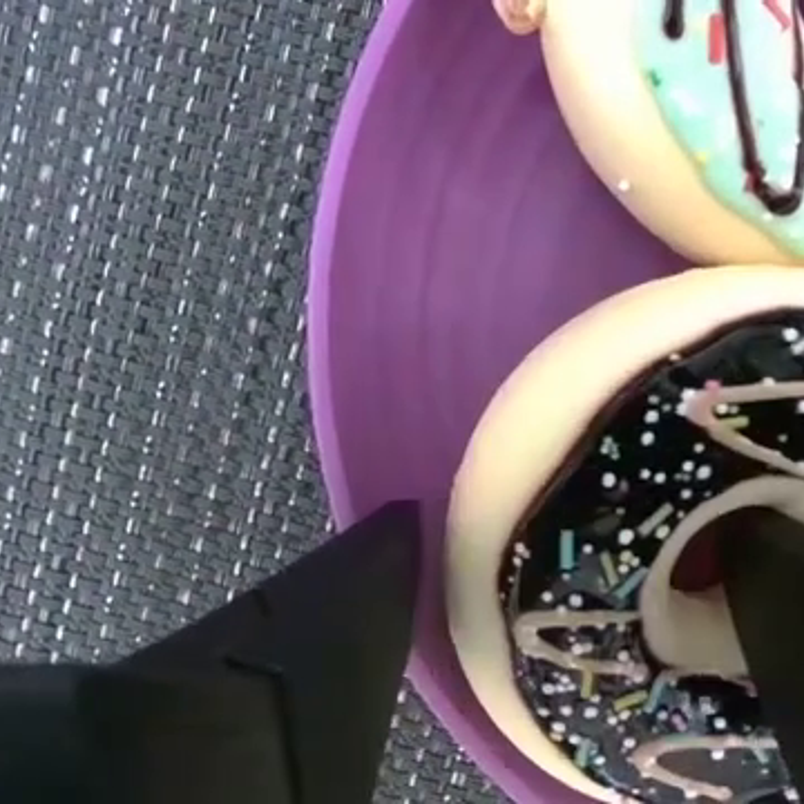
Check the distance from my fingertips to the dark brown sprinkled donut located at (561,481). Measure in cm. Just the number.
2.7

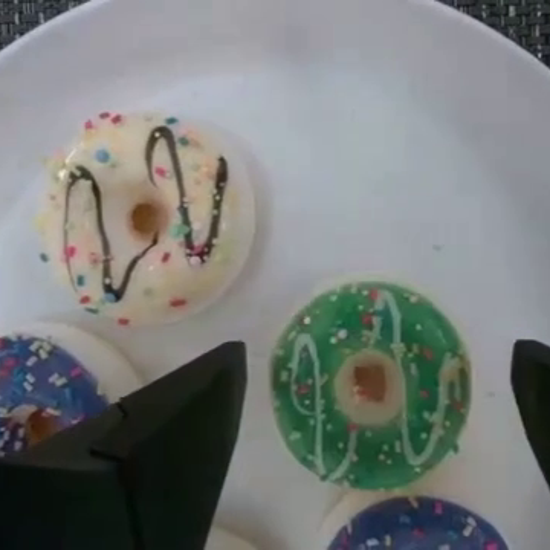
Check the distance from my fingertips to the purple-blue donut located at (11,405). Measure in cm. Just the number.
8.5

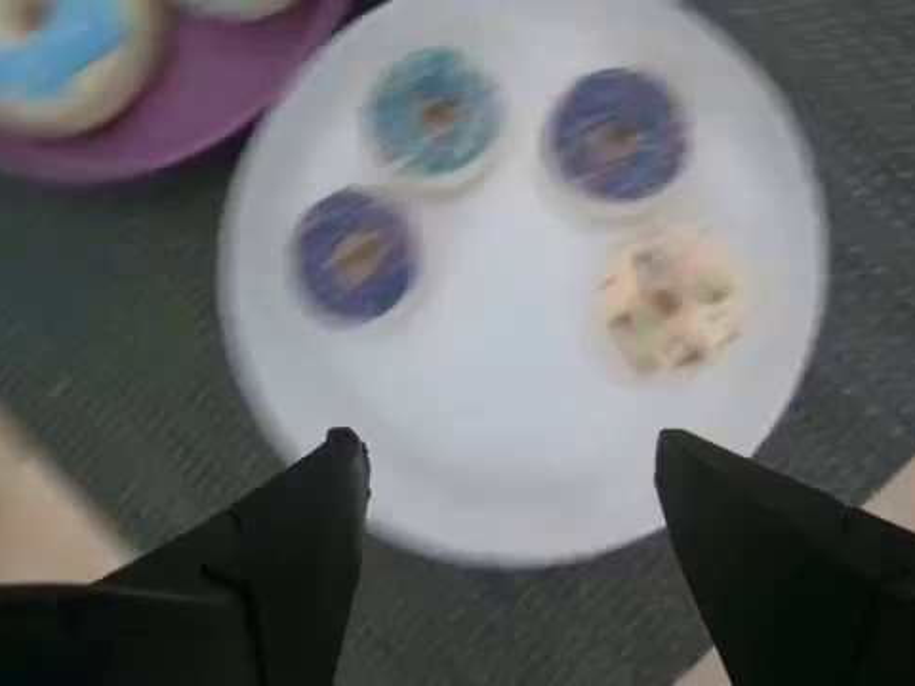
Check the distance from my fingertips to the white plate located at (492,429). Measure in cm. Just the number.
11.6

